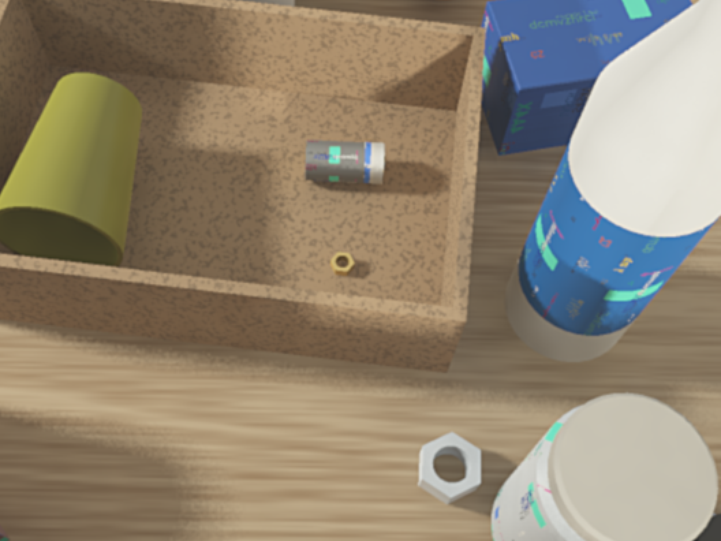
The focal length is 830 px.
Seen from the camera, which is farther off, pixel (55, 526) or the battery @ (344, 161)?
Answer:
Depth comparison of pixel (55, 526) and the battery @ (344, 161): the farther is the battery @ (344, 161).
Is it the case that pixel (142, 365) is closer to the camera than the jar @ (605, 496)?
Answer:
No.
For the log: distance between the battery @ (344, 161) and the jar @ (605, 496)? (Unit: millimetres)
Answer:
The segment joining the battery @ (344, 161) and the jar @ (605, 496) has a length of 278 mm.
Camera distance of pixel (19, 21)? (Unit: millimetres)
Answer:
The photo places pixel (19, 21) at a depth of 535 mm.
